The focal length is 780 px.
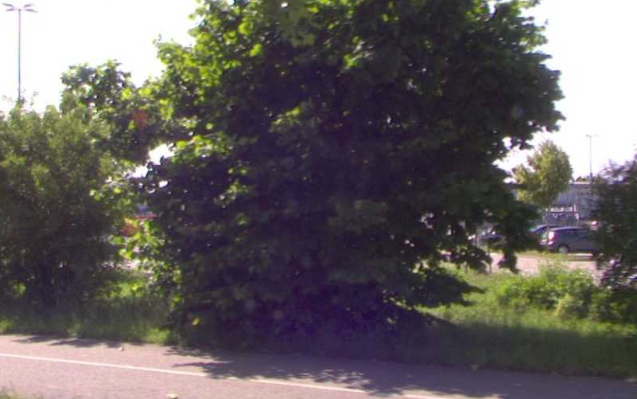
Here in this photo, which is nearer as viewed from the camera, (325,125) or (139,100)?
(325,125)

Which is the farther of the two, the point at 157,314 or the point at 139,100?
the point at 157,314

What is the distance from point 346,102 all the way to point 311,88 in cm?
48

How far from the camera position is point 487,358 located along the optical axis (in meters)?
8.92

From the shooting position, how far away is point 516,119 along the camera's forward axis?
33.4 feet

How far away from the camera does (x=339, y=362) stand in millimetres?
9114

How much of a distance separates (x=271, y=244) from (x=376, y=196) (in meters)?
1.73

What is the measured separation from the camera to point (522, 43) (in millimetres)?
10090

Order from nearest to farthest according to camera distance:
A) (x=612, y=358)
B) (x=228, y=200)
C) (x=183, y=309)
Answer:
(x=612, y=358), (x=228, y=200), (x=183, y=309)

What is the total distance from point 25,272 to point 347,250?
21.0 ft

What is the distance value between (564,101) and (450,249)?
103 inches

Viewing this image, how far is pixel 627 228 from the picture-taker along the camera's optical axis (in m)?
9.79

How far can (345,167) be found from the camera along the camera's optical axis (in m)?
10.3

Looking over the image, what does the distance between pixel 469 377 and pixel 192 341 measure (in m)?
3.89

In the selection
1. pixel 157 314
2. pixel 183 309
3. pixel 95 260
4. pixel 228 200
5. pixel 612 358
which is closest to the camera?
pixel 612 358

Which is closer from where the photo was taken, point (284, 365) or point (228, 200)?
point (284, 365)

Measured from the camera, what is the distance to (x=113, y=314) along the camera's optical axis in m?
12.1

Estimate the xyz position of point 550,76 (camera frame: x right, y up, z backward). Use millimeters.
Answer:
(2833, 1453, -10156)

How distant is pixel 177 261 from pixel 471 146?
4490mm

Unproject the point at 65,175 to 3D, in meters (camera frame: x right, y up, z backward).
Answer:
(-4.47, 0.41, -13.39)

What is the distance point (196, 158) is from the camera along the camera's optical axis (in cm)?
1015

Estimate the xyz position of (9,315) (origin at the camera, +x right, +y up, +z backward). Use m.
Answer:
(-5.22, -1.88, -12.65)

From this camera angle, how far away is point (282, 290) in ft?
32.5
